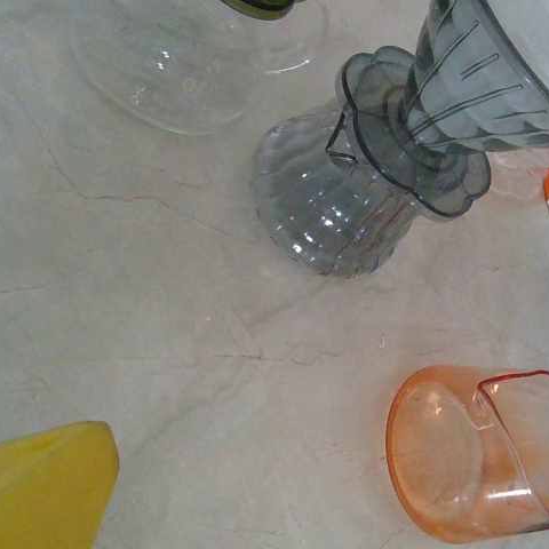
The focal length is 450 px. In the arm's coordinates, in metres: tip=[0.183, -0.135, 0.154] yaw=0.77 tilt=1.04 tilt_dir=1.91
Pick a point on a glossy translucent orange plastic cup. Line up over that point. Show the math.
Glossy translucent orange plastic cup: pixel (448, 440)
Where the gripper would land: (154, 468)
Gap right in the picture ≈ 0.186 m
Gap up in the picture ≈ 0.020 m
Picture right, in the arm's axes = (cos(yaw), sin(yaw)) = (cos(0.77), sin(0.77)) = (0.718, 0.696)
Picture up, in the arm's axes = (-sin(yaw), cos(yaw)) = (-0.696, 0.718)
Move = gap right × picture right + gap up × picture up = 0.186 × (0.718, 0.696) + 0.020 × (-0.696, 0.718) = (0.120, 0.144) m
Target = tip + move = (0.183, -0.135) + (0.120, 0.144) = (0.303, 0.009) m
Length of the move = √(0.120² + 0.144²) = 0.187 m
Lined up before moving (within 0.02 m)? 0.187 ≥ 0.02, so no
